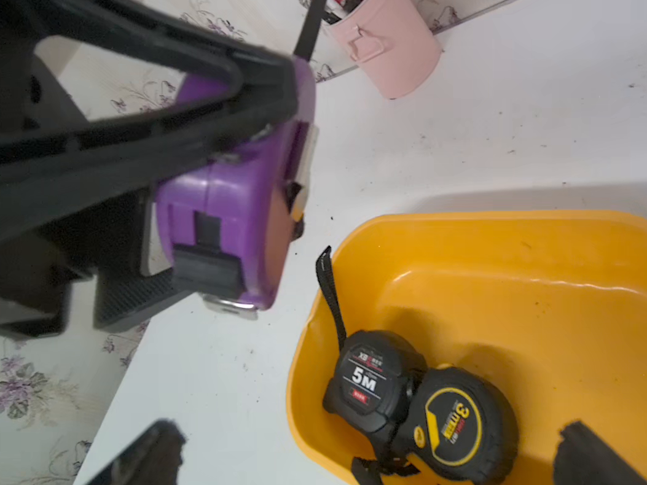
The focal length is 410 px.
After going 0.7 inches forward, am I still short of the purple tape measure at (230, 209)? Yes or no? yes
Hey, is the black strap at (324, 271) within 6 inches of your fingertips right now? Yes or no? no
The purple tape measure at (230, 209) sits on which side of the fingers, left or right? left
